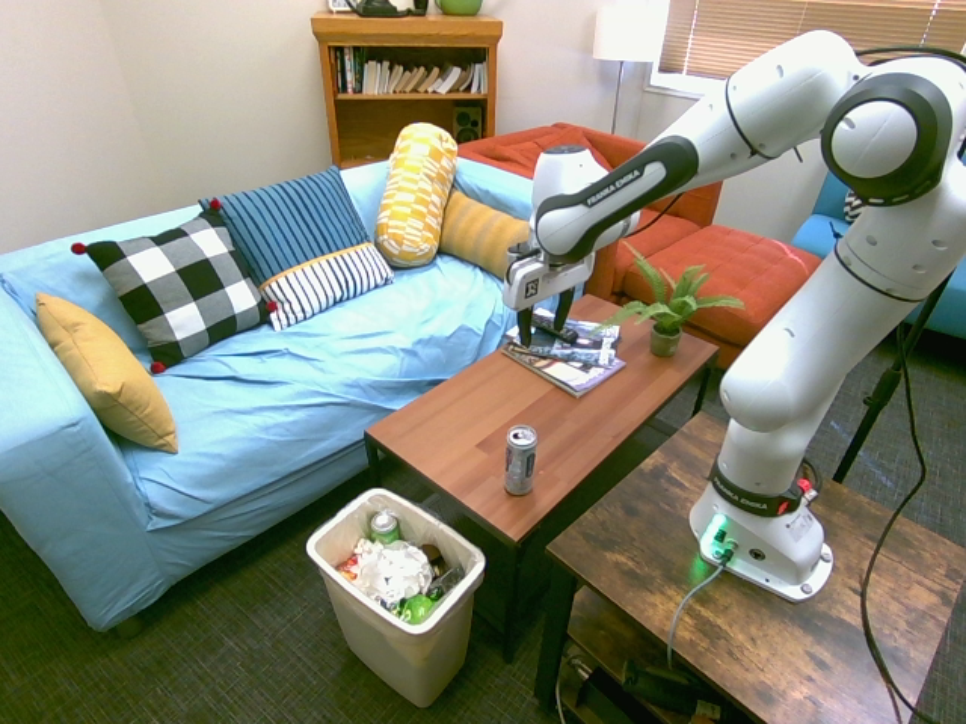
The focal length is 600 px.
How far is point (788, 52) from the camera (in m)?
0.634
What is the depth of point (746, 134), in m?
0.683
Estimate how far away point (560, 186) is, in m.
0.915
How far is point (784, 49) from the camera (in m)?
0.640
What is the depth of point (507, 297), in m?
1.003
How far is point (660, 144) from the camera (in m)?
0.722
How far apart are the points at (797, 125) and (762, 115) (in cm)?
3.9
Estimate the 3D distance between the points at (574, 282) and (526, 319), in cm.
11.4
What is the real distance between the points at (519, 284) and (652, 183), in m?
0.297
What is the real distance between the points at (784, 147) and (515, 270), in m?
0.421
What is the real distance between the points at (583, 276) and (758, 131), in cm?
44.7
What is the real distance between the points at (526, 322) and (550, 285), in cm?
7.6
